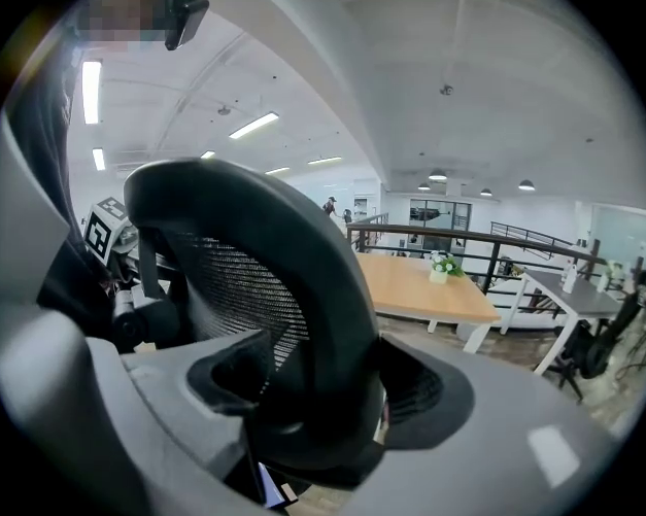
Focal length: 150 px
camera range to the spot at pixel column 442, row 312 ... 57.0 cm.
depth reading for the desk near column 417, row 282 ... 83.7 cm.
the spot at pixel column 449, row 333 distance from lens ... 127.8 cm.
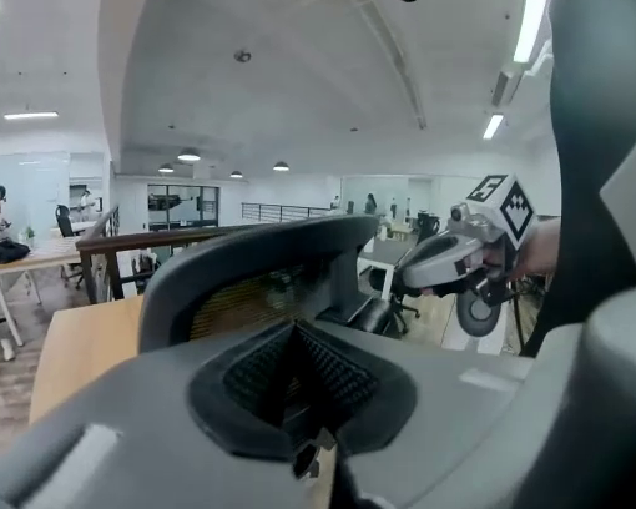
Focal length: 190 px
camera range to the spot at pixel column 266, row 72 ... 229.7 cm.
depth reading for the spot at pixel column 382, row 97 ... 313.0 cm.
the spot at pixel column 395, row 125 distance from lens ... 444.2 cm.
